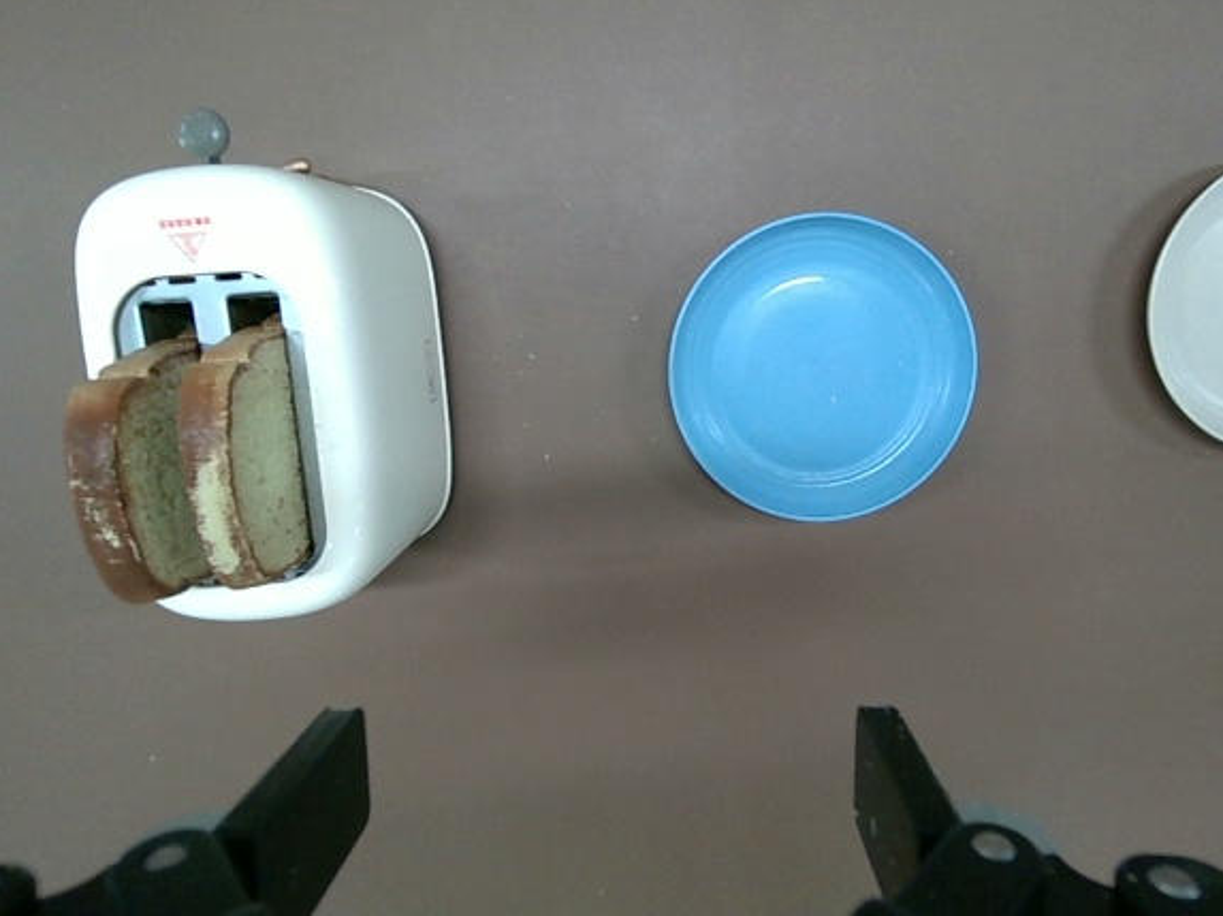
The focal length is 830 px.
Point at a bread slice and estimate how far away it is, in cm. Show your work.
Pixel: (126, 477)
Endpoints: (129, 356), (141, 601)
Apparent size = sqrt((141 - 129)^2 + (601 - 356)^2) = 245 px
Physical size: about 10.5 cm
Depth = focal length * physical size / apparent size = 830 * 10.5 / 245 = 35.6 cm
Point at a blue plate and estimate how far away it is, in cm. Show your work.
Pixel: (822, 351)
Endpoints: (671, 367), (976, 367)
Apparent size = 976 - 671 = 305 px
Physical size: about 19.7 cm
Depth = focal length * physical size / apparent size = 830 * 19.7 / 305 = 53.6 cm
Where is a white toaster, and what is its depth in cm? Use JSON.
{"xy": [212, 248], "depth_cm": 38.0}
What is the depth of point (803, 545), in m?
0.57
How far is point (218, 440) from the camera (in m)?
0.33
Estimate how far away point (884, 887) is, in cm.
12.5
